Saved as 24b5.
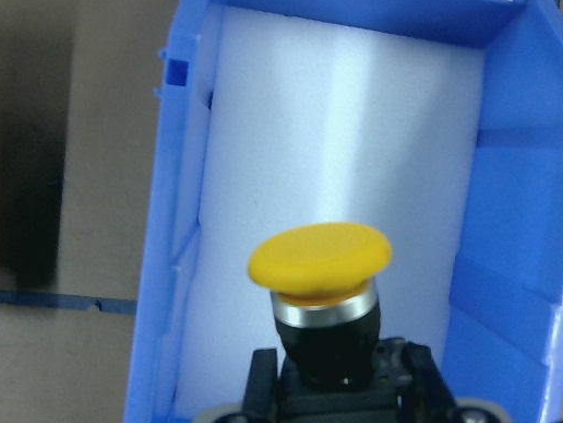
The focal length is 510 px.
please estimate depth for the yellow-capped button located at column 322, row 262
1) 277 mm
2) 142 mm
2)
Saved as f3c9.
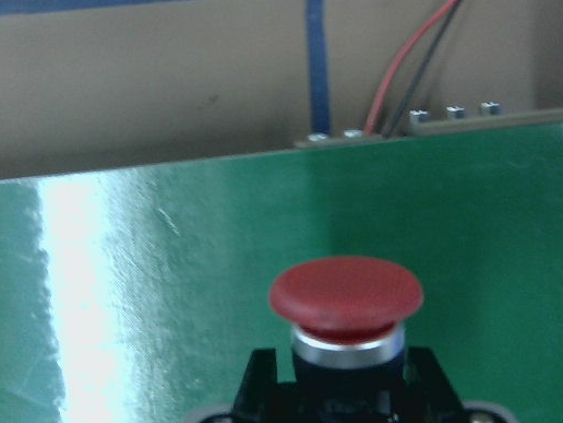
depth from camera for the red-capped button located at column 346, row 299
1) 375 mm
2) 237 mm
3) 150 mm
3)
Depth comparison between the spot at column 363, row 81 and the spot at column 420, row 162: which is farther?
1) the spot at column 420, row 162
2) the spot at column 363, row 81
2)
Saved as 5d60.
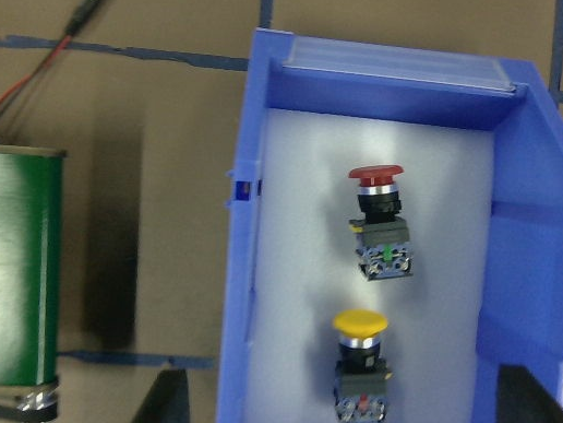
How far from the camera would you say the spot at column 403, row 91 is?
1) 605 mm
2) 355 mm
2)
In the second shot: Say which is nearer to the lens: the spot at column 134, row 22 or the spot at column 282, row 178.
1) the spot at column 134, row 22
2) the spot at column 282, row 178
2)
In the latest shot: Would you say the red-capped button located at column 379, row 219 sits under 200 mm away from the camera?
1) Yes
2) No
2)
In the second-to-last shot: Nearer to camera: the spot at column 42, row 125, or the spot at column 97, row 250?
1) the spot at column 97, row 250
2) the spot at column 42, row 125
1)
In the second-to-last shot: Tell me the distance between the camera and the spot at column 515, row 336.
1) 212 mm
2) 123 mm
1)
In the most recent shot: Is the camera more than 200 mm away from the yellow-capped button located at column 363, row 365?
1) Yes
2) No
1)
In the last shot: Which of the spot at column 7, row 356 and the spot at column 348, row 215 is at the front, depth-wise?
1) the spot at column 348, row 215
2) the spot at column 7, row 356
2)
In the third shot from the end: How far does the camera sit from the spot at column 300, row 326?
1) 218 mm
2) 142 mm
2)
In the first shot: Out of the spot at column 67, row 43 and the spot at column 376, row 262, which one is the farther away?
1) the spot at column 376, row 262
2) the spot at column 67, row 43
2)
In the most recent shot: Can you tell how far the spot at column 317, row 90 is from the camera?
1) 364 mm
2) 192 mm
1)
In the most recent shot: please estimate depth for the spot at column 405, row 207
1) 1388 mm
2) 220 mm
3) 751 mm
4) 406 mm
4)
